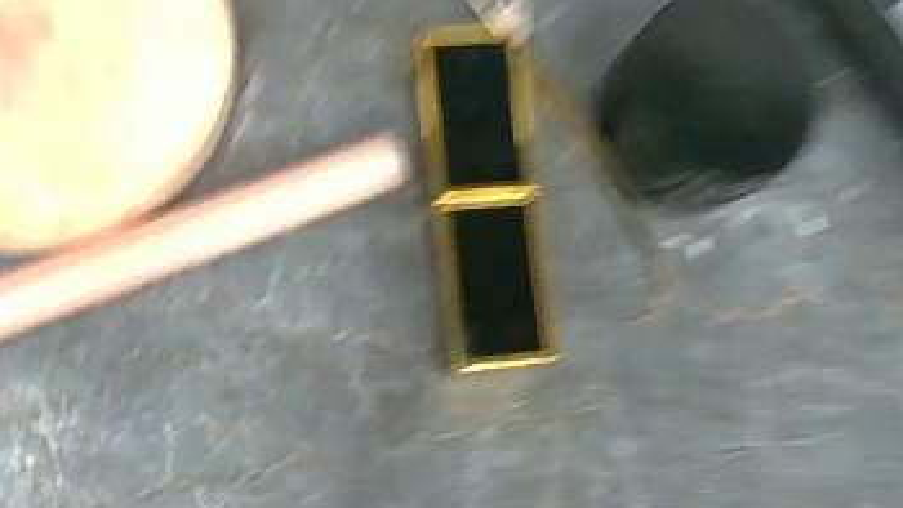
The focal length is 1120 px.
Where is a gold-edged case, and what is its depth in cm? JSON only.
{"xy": [481, 197], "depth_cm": 24.1}
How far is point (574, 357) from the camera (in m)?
0.268
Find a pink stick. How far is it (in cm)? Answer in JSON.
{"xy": [104, 269], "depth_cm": 23.5}
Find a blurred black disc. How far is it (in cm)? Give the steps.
Position in the image: (705, 99)
Edges: (655, 14), (748, 187)
Apparent span = √((748 − 655)² + (187 − 14)²) = 196 px
True span ≈ 4.3 cm
Depth = focal length × true span / apparent span = 1120 × 4.3 / 196 = 24.6 cm
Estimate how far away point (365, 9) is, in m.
0.260
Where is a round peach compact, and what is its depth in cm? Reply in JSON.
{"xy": [6, 27], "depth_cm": 23.0}
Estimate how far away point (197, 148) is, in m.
0.237
